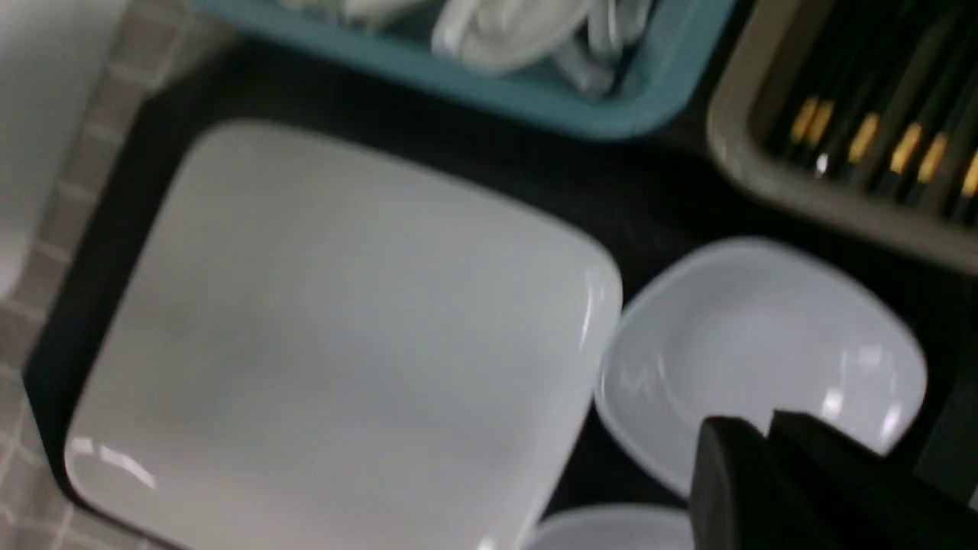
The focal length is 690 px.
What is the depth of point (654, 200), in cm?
33.1
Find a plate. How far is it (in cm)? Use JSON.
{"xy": [344, 329], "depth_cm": 34.9}
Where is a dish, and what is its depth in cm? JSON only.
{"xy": [756, 337], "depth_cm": 31.6}
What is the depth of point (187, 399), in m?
0.358
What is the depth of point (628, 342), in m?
0.314
